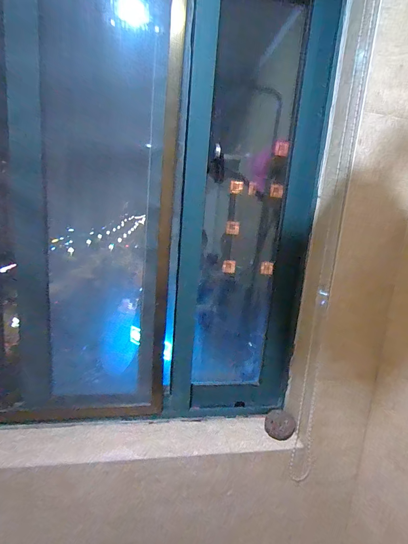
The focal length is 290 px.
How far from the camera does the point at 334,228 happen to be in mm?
660

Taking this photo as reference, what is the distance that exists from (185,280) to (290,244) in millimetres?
329

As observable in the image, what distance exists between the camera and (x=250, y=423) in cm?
81.8

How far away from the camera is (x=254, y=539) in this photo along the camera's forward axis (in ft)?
2.481

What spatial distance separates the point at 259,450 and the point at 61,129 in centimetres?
90.4

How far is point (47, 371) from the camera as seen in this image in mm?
773

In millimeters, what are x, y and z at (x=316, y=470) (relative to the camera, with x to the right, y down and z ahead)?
(294, 517, 768)

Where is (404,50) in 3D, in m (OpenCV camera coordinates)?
(0.385, -0.426, 0.566)

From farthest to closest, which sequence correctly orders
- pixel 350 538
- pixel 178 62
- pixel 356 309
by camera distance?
pixel 350 538 > pixel 356 309 > pixel 178 62

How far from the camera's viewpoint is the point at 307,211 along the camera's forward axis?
2.727ft

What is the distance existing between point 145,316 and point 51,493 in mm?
428

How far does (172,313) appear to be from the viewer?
2.548ft

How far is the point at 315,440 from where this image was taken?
0.752 m

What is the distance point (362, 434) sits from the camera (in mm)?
771

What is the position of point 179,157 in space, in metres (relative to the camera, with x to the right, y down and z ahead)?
(-0.056, -0.265, 0.682)

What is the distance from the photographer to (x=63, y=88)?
0.662 metres

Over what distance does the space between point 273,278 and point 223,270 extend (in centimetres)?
16.8

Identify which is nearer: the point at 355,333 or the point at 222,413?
the point at 355,333

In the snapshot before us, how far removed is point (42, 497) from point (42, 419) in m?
0.168

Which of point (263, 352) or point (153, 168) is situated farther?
point (263, 352)

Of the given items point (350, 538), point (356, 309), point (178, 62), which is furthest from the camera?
point (350, 538)

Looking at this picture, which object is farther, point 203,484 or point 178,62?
point 203,484

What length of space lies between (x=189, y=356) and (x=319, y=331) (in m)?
0.347
